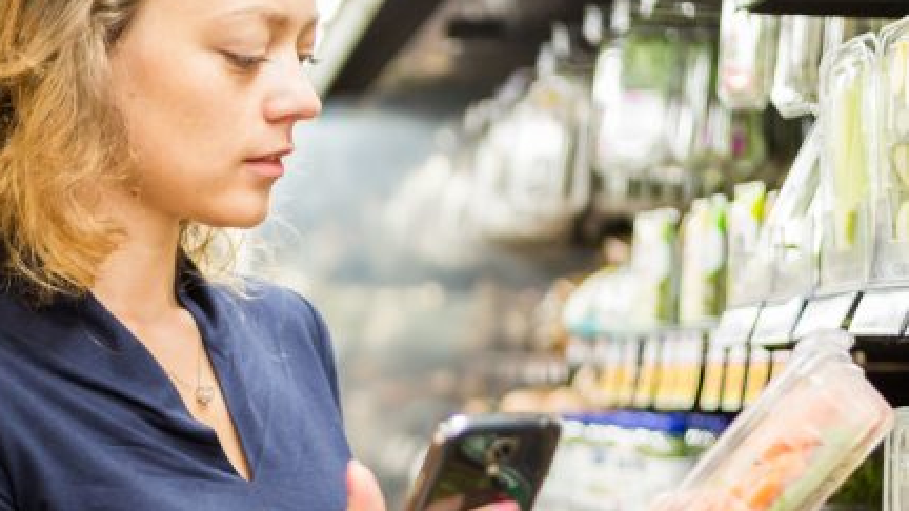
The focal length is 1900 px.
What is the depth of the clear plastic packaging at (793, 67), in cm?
255.3
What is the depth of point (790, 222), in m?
2.293
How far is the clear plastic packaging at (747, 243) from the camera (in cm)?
273.2
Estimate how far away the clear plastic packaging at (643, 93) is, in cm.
378.3
